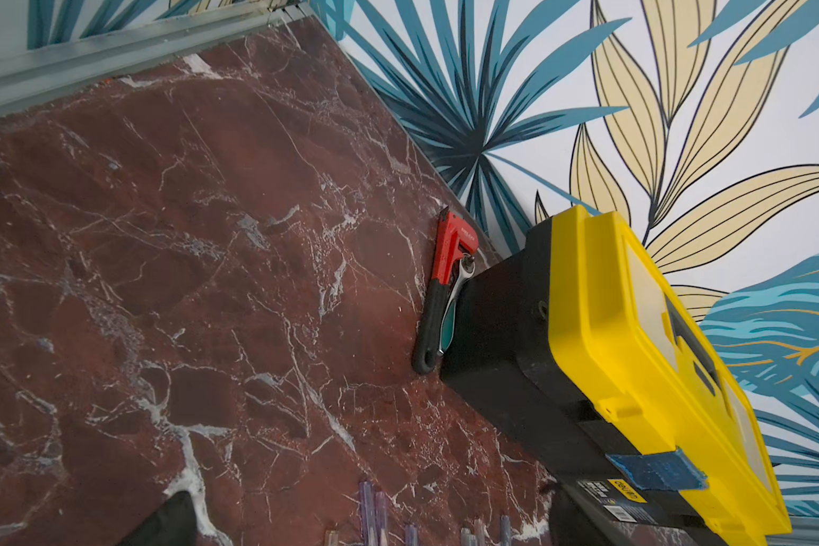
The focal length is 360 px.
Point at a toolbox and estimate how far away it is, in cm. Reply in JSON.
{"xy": [580, 356], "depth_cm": 25.6}
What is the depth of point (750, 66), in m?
0.355
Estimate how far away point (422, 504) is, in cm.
31.3
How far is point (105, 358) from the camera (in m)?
0.210
